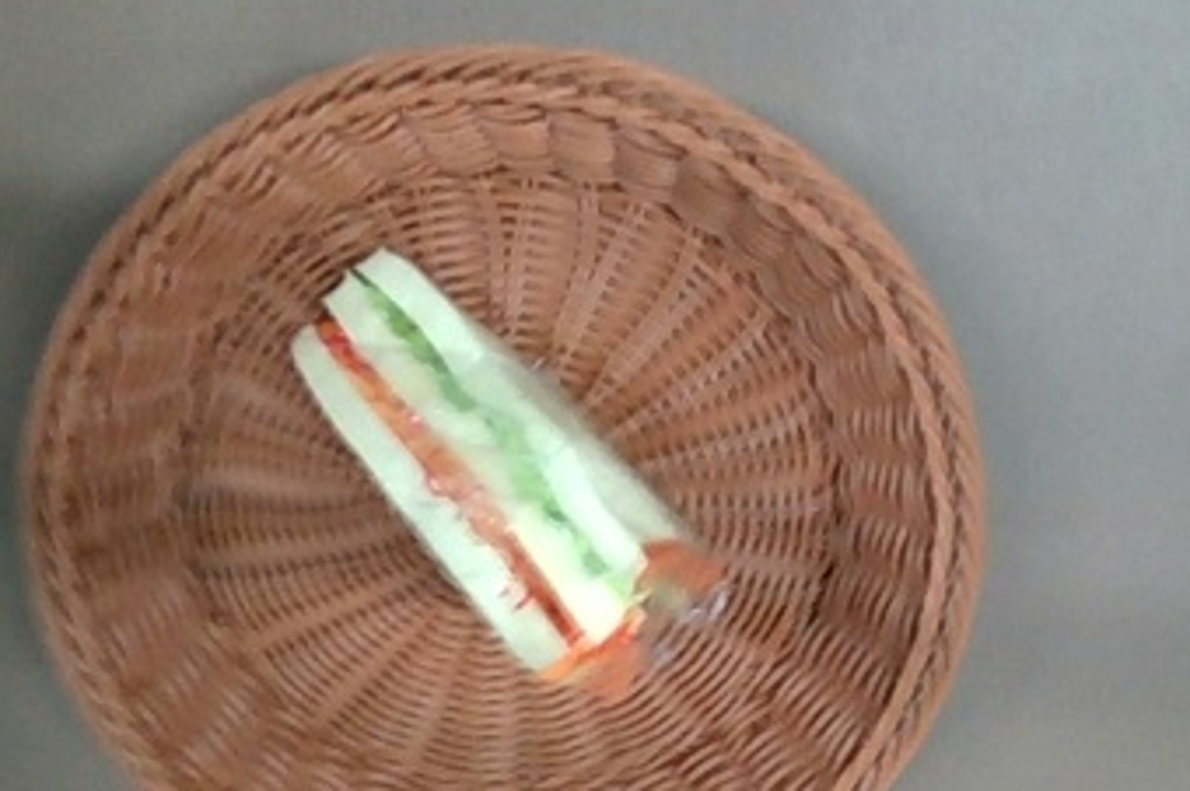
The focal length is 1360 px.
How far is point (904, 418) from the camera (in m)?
0.407
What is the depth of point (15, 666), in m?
0.493
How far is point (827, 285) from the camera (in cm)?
40.3
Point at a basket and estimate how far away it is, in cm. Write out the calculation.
Location: (162, 666)
Edges: (29, 504), (981, 504)
Size in the image = 981 - 29 = 952 px
True size ~ 28.9 cm
Distance = focal length * true size / size in the image = 1360 * 28.9 / 952 = 41.3 cm
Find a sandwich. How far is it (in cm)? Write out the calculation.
Location: (495, 467)
Edges: (419, 540), (569, 408)
Size in the image = sqrt((569 - 419)**2 + (540 - 408)**2) = 200 px
True size ~ 5.5 cm
Distance = focal length * true size / size in the image = 1360 * 5.5 / 200 = 37.4 cm
